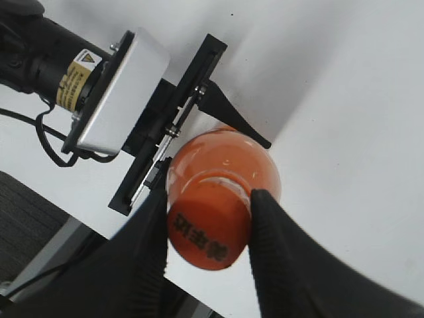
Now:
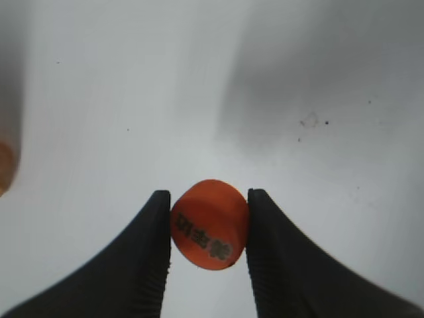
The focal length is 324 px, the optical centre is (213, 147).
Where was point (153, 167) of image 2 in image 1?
[347, 208]
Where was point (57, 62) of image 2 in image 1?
[314, 142]
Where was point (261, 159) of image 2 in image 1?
[410, 218]
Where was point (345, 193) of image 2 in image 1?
out of view
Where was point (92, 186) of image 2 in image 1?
[303, 209]
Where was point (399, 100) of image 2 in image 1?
out of view
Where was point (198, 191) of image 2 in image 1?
moved
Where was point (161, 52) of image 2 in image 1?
[376, 157]
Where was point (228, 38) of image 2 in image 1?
[413, 163]
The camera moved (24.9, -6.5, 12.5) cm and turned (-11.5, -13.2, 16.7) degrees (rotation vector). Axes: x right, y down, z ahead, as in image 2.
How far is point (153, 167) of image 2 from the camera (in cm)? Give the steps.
Match in image 1: (347, 208)
Lens distortion: small
Corrected for the turn = (347, 208) rotated by (11.5, 13.2, -16.7) degrees = (448, 89)
Parallax in x = 448 - 153 = 295 px
Pixels from centre = 448 - 213 = 235 px
Depth = (focal length × move right - pixels from centre × move ahead) / parallax = (324 × 24.9 - 235 × 12.5) / 295 = (8067.6 - 2937.5) / 295 = 5130.1 / 295 = 17.4 cm
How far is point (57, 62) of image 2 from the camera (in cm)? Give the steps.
Match in image 1: (314, 142)
Lens distortion: small
Corrected for the turn = (314, 142) rotated by (11.5, 13.2, -16.7) degrees = (391, 27)
Parallax in x = 391 - 57 = 334 px
Pixels from centre = 391 - 213 = 178 px
Depth = (focal length × move right - pixels from centre × move ahead) / parallax = (324 × 24.9 - 178 × 12.5) / 334 = (8067.6 - 2225) / 334 = 5842.6 / 334 = 17.5 cm
